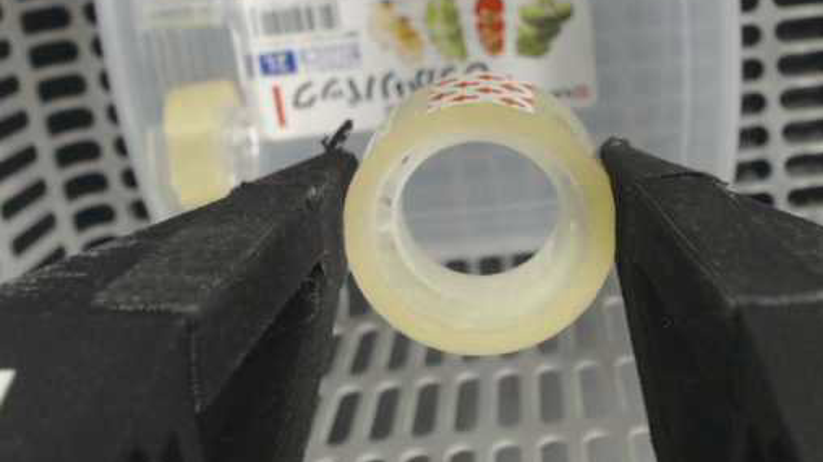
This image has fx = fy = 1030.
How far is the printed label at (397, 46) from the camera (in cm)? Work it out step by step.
Actual span ≈ 11.7 cm
Opposite edges: (238, 66), (590, 24)
Span in the image = √((590 - 238)² + (66 - 24)²) = 354 px
Depth = focal length × actual span / span in the image = 1030 × 11.7 / 354 = 34.0 cm
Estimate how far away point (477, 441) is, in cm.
36.7
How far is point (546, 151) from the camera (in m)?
0.155
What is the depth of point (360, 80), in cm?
34.5
